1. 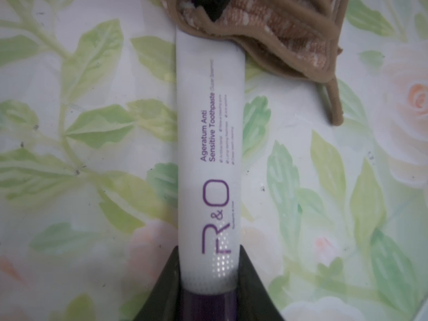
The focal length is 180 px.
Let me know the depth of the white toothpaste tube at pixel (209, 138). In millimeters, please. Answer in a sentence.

The estimated depth of the white toothpaste tube at pixel (209, 138) from the camera is 93 millimetres.

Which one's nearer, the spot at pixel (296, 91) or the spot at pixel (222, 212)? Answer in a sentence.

Comparing the spot at pixel (296, 91) with the spot at pixel (222, 212), the nearer to the camera is the spot at pixel (222, 212).

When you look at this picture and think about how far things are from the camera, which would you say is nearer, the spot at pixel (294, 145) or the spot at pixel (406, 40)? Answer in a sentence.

For the spot at pixel (294, 145) versus the spot at pixel (406, 40), closer to the camera is the spot at pixel (294, 145).

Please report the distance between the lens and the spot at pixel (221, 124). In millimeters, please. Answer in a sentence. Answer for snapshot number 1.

The spot at pixel (221, 124) lies at roughly 96 millimetres from the camera.

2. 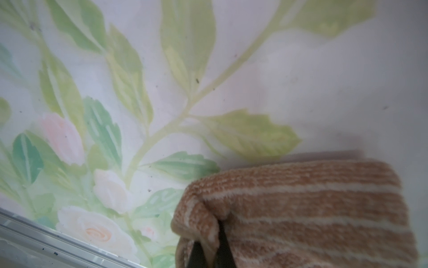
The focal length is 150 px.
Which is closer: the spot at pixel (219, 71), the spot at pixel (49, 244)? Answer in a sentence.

Looking at the spot at pixel (219, 71) and the spot at pixel (49, 244), the camera sits closer to the spot at pixel (219, 71).

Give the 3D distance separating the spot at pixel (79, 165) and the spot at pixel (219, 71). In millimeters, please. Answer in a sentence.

Going straight from the spot at pixel (79, 165) to the spot at pixel (219, 71) covers 126 millimetres.

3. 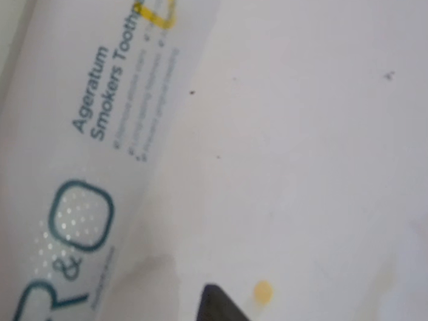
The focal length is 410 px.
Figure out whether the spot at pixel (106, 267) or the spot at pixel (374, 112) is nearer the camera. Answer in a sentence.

Between the spot at pixel (374, 112) and the spot at pixel (106, 267), the one closer to the camera is the spot at pixel (106, 267).

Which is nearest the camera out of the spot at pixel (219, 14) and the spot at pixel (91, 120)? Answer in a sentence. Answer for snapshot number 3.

The spot at pixel (219, 14) and the spot at pixel (91, 120) differ in depth, and the closer of them is the spot at pixel (91, 120).

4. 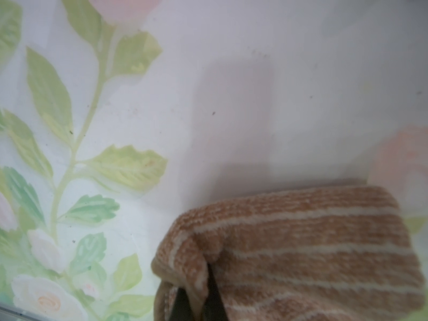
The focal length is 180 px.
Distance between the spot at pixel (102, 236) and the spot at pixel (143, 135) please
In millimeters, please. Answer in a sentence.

distance from the spot at pixel (102, 236) to the spot at pixel (143, 135) is roughly 85 millimetres

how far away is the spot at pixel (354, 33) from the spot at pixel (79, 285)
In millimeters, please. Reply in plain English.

Straight-line distance, the spot at pixel (79, 285) to the spot at pixel (354, 33): 244 millimetres.

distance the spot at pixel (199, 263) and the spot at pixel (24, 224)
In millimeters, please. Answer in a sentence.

A string stretched from the spot at pixel (199, 263) to the spot at pixel (24, 224) would measure 161 millimetres.

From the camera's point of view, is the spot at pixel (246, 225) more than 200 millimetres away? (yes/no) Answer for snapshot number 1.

no

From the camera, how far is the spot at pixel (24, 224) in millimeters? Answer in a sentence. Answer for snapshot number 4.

The camera is separated from the spot at pixel (24, 224) by 133 millimetres.

